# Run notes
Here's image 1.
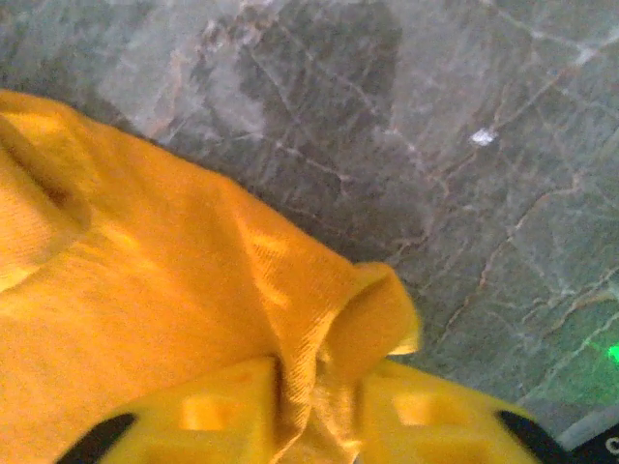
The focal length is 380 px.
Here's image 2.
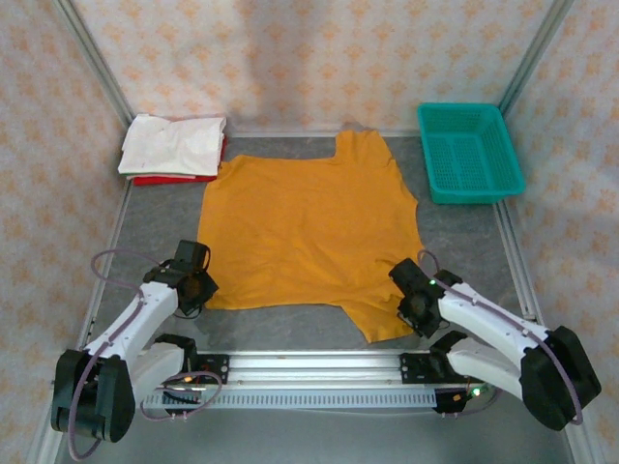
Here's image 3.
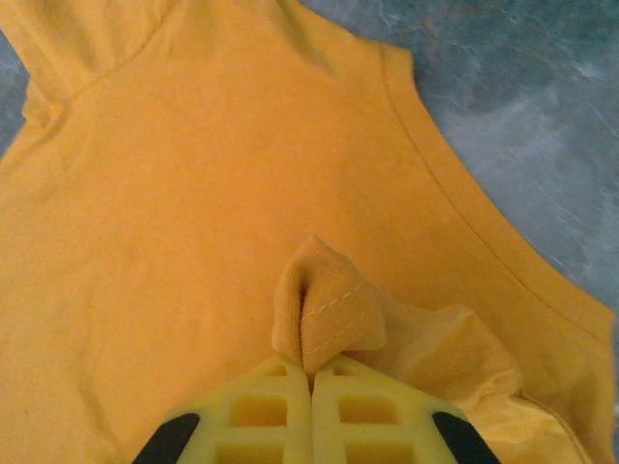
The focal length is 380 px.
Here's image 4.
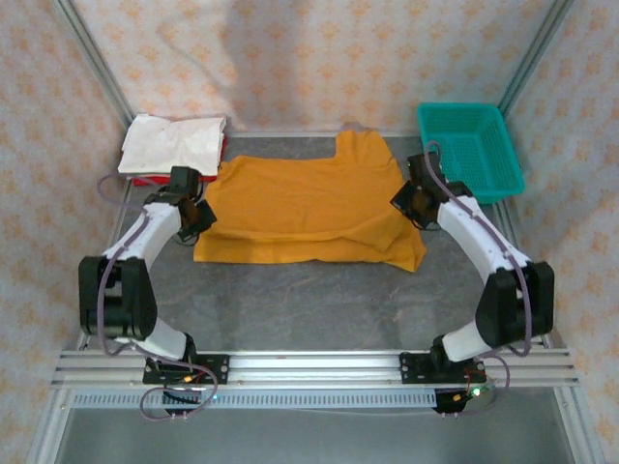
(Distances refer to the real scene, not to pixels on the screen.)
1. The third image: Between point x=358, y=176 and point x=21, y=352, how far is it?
around 34.3 centimetres
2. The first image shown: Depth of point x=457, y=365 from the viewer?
around 9.3 centimetres
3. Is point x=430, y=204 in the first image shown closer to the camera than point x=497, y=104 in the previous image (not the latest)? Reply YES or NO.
YES
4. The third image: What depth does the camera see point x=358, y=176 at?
around 22.3 centimetres
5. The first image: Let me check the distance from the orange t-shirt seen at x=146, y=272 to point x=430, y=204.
around 6.1 centimetres
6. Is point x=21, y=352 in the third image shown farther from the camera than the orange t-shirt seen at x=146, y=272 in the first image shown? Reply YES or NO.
YES
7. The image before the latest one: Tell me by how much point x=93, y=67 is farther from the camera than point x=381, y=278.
around 7.6 centimetres
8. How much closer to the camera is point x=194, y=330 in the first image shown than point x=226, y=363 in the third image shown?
17.4 centimetres
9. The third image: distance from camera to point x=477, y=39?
around 19.8 centimetres
